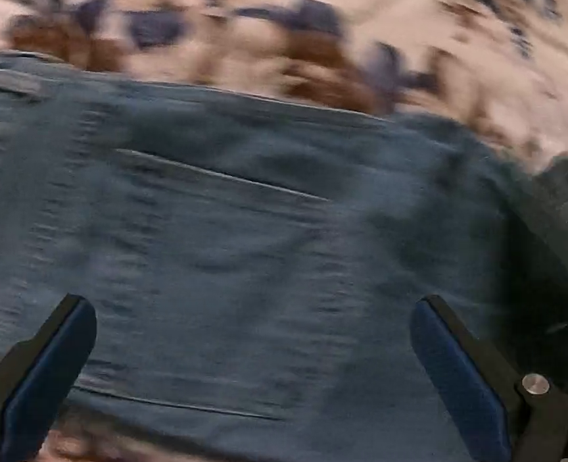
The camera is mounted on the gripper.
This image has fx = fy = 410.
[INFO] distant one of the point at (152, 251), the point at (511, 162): The point at (511, 162)
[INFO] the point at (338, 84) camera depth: 27.1 cm
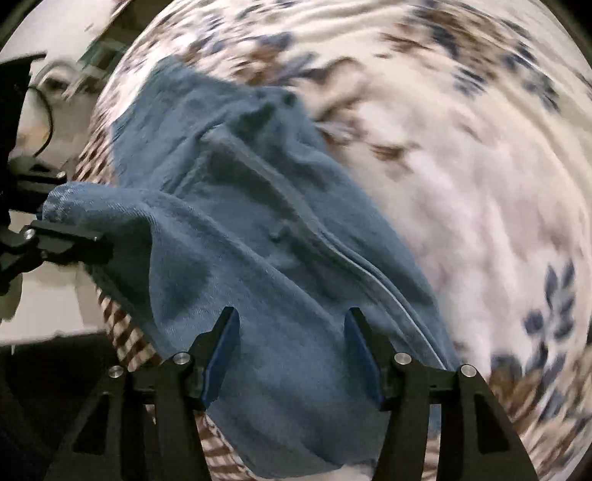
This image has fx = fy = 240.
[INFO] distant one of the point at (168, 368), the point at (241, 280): The point at (241, 280)
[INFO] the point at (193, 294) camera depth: 14.0 cm
